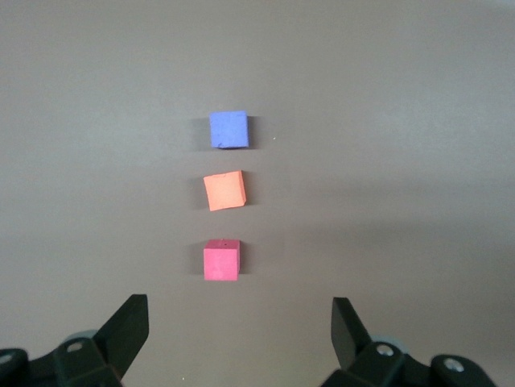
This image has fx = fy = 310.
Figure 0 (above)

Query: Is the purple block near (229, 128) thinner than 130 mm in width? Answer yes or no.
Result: yes
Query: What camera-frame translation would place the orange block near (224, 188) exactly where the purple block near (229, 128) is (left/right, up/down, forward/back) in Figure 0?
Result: 11 mm right / 102 mm up / 15 mm back
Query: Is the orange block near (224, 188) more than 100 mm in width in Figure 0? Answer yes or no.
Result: no
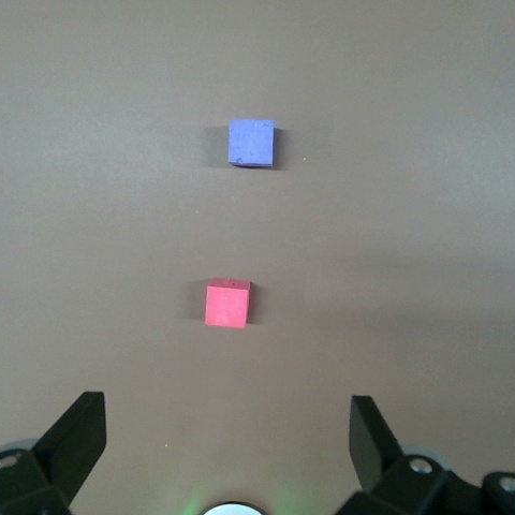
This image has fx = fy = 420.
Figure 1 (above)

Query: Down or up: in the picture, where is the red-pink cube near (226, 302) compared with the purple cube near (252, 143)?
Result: down
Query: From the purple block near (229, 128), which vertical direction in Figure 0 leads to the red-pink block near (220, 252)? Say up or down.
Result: down
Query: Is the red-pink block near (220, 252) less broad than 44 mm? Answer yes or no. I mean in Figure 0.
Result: no
